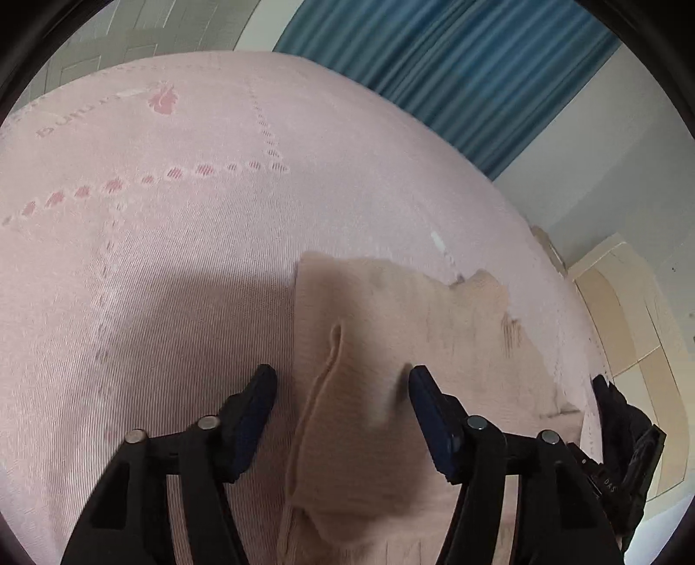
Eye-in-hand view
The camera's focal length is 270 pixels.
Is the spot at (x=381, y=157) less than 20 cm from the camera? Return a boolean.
false
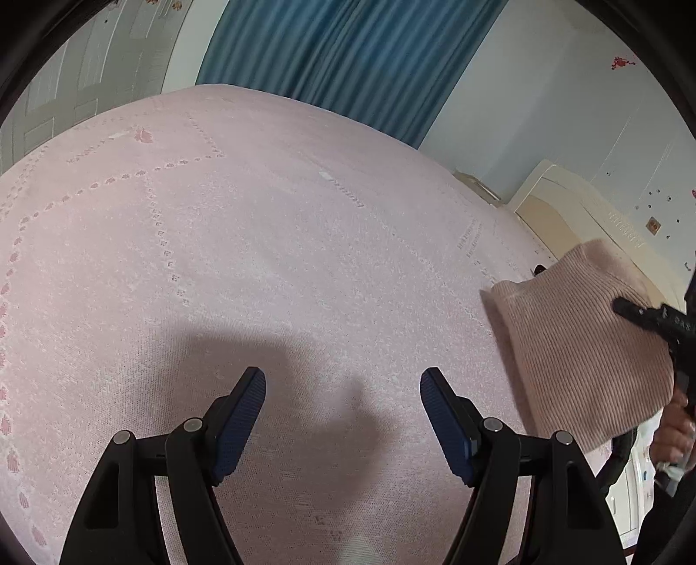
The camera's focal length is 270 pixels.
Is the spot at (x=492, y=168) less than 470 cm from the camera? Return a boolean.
true
